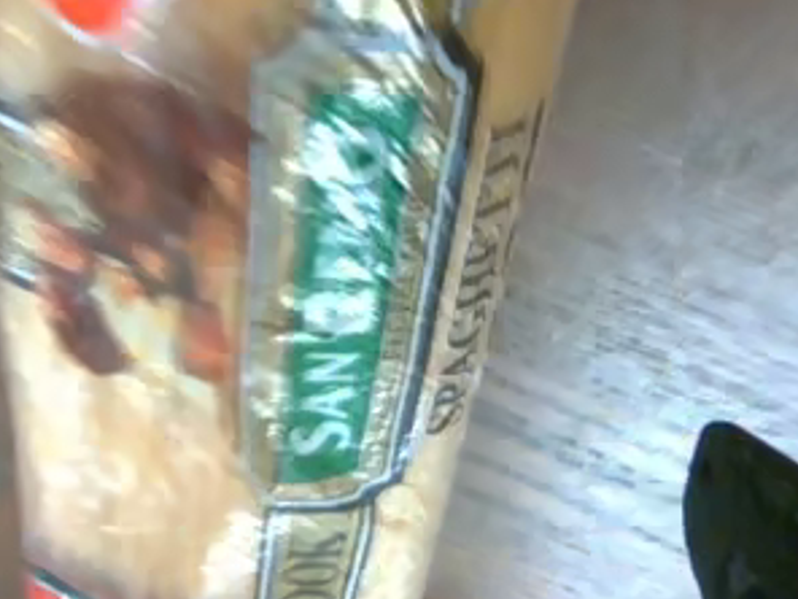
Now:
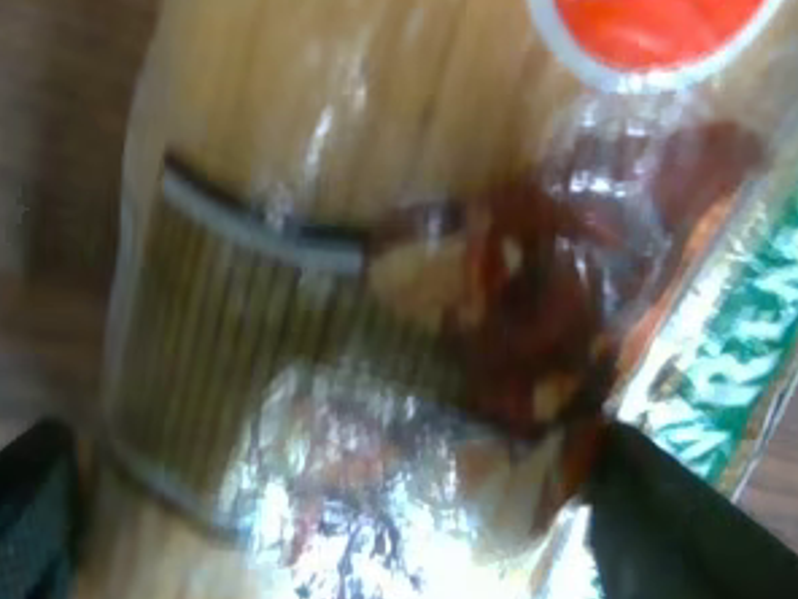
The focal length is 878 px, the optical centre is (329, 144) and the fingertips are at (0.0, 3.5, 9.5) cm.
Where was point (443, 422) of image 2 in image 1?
[100, 247]
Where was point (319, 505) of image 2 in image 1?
[54, 274]
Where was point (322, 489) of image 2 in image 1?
[50, 263]
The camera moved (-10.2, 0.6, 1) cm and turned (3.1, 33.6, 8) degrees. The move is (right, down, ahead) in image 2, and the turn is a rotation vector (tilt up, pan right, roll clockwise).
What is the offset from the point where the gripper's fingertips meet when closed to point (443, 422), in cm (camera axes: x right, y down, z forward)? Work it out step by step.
In image 1: (100, 247)
Lens distortion: small
Without the rotation = (100, 247) rotated by (-3.1, -33.6, -8) degrees = (-625, 447)
Shift in x = -625 − 443 = -1068 px
Pixels from centre = -625 − 329 = -954 px
Depth = (focal length × move right − pixels from centre × move ahead) ÷ shift = (878 × (-10.2) − (-954) × 1) ÷ (-1068) = (-8955.6 − (-954)) ÷ (-1068) = -8001.6 ÷ (-1068) = 7.5 cm
Right of the camera = (x − centre x) × depth ÷ focal length = (443 − 329) × 7.5 ÷ 878 = 1.0 cm
Down from the camera = (y − centre y) × depth ÷ focal length = (422 − 144) × 7.5 ÷ 878 = 2.4 cm
From the fingertips = (right, down, depth) − fingertips = (1.0, 2.4, 7.5) − (0.0, 3.5, 9.5) = (1.0, -1.1, -2.0) cm
Is that point where the fingertips would close? no
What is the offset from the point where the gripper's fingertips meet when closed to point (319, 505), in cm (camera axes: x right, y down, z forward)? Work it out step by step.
In image 1: (54, 274)
Lens distortion: small
Without the rotation = (54, 274) rotated by (-3.1, -33.6, -8) degrees = (-720, 510)
Shift in x = -720 − 319 = -1039 px
Pixels from centre = -720 − 329 = -1049 px
Depth = (focal length × move right − pixels from centre × move ahead) ÷ shift = (878 × (-10.2) − (-1049) × 1) ÷ (-1039) = (-8955.6 − (-1049)) ÷ (-1039) = -7906.6 ÷ (-1039) = 7.6 cm
Right of the camera = (x − centre x) × depth ÷ focal length = (319 − 329) × 7.6 ÷ 878 = -0.1 cm
Down from the camera = (y − centre y) × depth ÷ focal length = (505 − 144) × 7.6 ÷ 878 = 3.1 cm
From the fingertips = (right, down, depth) − fingertips = (-0.1, 3.1, 7.6) − (0.0, 3.5, 9.5) = (-0.1, -0.4, -1.9) cm
Is that point where the fingertips would close? maybe
